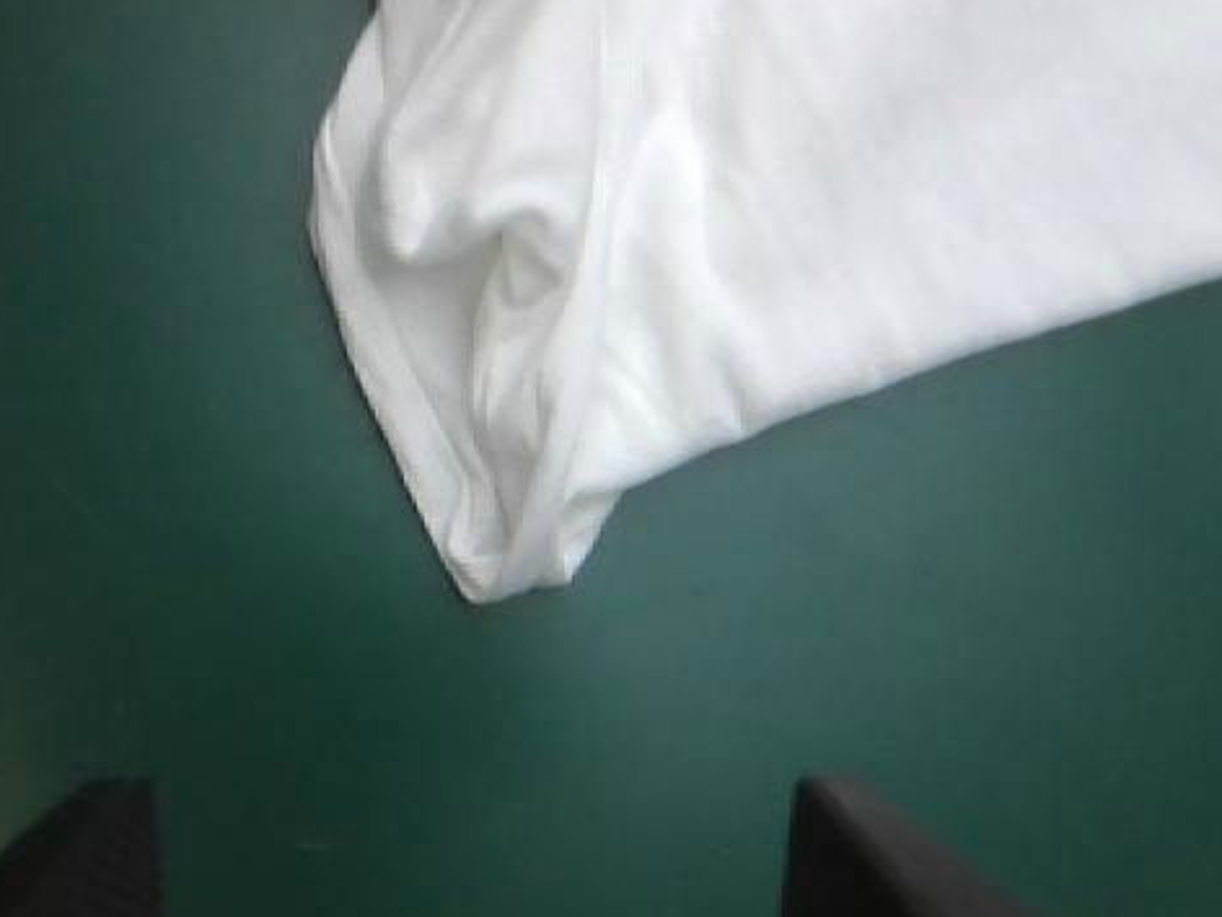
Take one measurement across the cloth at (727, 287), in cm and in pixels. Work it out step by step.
Real size ≈ 18.9 cm
Edge pixels: (330, 287), (1179, 287)
Size in the image = 1179 - 330 = 849 px
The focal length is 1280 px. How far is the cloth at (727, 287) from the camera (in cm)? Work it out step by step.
Depth = focal length · real size / size in the image = 1280 · 18.9 / 849 = 28.5 cm
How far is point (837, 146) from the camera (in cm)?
28.2
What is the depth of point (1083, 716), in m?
0.284
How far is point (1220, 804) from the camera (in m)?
0.285
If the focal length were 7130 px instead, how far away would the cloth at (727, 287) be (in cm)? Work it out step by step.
Depth = focal length · real size / size in the image = 7130 · 18.9 / 849 = 158.7 cm
